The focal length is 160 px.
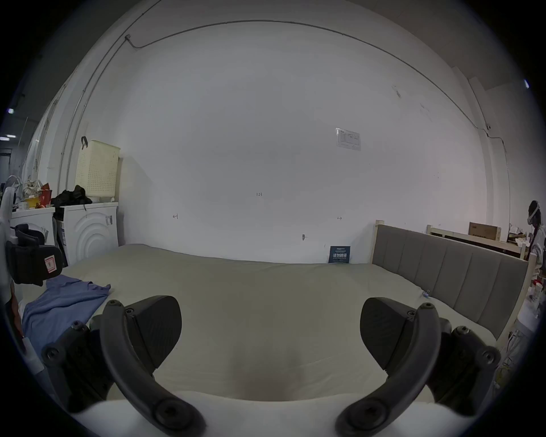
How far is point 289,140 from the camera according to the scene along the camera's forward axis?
1095 mm

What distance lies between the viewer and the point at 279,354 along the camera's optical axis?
13.32 inches

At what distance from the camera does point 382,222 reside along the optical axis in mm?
1101

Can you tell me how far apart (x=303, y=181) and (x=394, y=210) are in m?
0.887

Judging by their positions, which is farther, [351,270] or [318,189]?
[318,189]

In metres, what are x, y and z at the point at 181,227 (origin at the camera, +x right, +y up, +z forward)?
(-0.697, -0.068, 1.113)

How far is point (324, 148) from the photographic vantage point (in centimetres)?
111.1

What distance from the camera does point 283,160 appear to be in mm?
1106

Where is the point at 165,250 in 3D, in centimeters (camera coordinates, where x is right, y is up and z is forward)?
(-84.0, -24.8, 107.8)

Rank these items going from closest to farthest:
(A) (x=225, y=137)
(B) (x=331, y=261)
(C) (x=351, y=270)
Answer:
(C) (x=351, y=270) < (A) (x=225, y=137) < (B) (x=331, y=261)

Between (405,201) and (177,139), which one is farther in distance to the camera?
(405,201)

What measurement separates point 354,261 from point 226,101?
165.6cm

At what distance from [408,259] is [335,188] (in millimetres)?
709

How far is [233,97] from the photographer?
1033 millimetres

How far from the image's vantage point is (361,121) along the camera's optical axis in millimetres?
1099

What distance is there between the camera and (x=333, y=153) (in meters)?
1.118

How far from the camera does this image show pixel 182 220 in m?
1.109

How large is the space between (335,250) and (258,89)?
1435mm

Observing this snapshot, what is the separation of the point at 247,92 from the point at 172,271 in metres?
1.376

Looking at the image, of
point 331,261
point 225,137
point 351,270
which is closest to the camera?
point 351,270

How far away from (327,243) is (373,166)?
751 mm

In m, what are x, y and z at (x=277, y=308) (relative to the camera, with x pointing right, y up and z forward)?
(0.017, -0.346, 0.562)

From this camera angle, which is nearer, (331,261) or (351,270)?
(351,270)
